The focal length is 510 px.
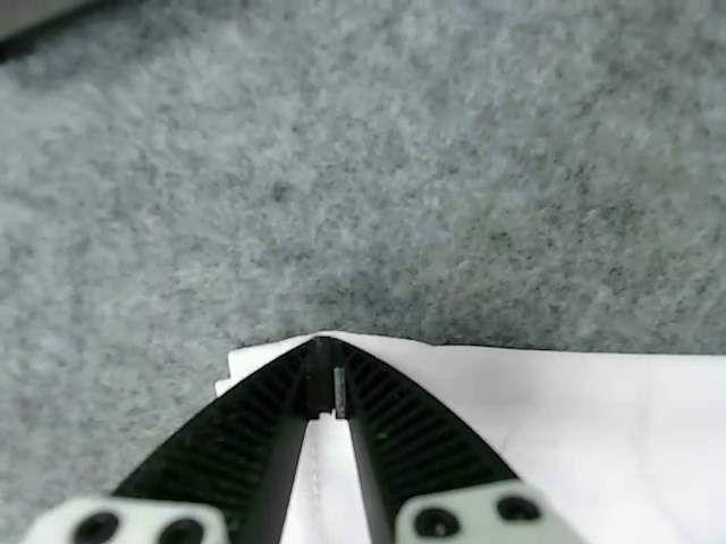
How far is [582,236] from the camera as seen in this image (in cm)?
11.4

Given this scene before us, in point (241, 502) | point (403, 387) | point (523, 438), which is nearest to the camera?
point (241, 502)

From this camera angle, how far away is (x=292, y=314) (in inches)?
4.60

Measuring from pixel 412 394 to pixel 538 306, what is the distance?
0.127ft

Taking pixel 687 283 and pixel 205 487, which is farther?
pixel 687 283

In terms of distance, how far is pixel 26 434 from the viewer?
0.409ft

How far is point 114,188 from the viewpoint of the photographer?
0.108 metres

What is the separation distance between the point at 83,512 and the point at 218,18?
0.285ft

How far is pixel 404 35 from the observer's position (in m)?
0.101

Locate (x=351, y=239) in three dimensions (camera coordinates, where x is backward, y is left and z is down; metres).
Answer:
(-0.112, 0.000, -0.006)

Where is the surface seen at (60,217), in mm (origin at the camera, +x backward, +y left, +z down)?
(-109, 61, -10)

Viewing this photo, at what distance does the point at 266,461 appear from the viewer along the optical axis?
0.085m

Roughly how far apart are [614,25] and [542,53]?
0.048 ft

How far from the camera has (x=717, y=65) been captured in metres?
0.104

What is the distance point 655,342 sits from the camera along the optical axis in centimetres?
12.1

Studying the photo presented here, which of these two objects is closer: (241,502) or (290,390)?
(241,502)

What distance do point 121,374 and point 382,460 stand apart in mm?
68

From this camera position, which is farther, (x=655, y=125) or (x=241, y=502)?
(x=655, y=125)

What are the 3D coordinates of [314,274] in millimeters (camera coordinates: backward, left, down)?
(-114, 8, 2)

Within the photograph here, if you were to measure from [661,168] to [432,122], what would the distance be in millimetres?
50

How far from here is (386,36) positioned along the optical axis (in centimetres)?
10.1

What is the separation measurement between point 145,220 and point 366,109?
0.052 metres

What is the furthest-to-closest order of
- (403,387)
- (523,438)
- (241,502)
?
(523,438) > (403,387) > (241,502)
